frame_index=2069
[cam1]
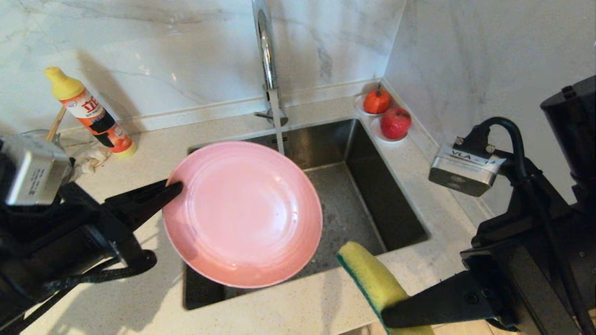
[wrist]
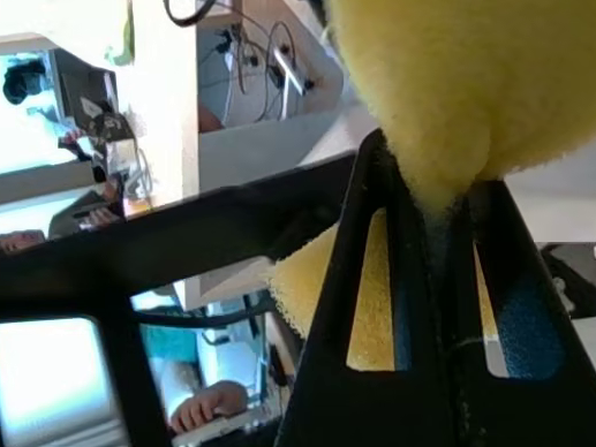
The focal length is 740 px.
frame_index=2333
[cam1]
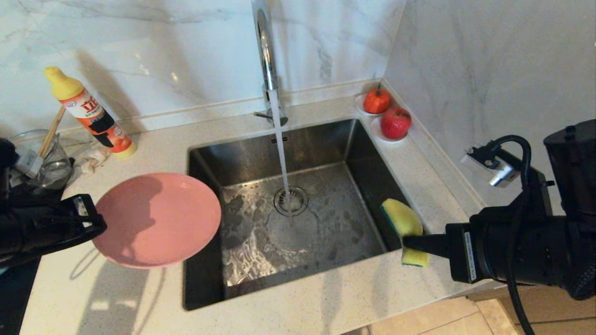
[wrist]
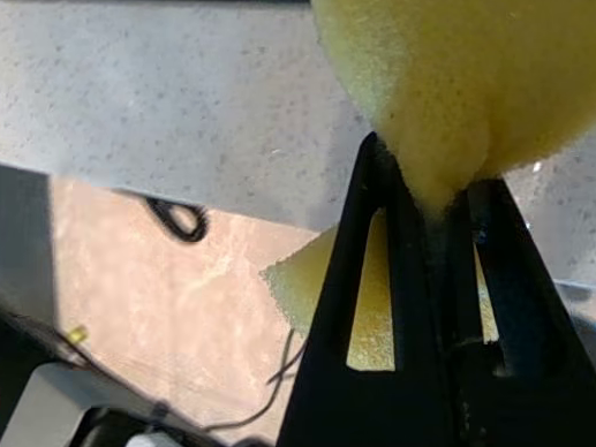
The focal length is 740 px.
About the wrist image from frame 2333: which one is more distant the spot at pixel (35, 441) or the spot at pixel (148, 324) the spot at pixel (148, 324)
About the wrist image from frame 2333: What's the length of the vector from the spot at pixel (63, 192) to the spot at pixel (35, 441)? 142.6 centimetres
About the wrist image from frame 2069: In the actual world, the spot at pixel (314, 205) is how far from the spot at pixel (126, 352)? 7.9 centimetres
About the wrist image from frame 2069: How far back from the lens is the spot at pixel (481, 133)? 10.1 centimetres
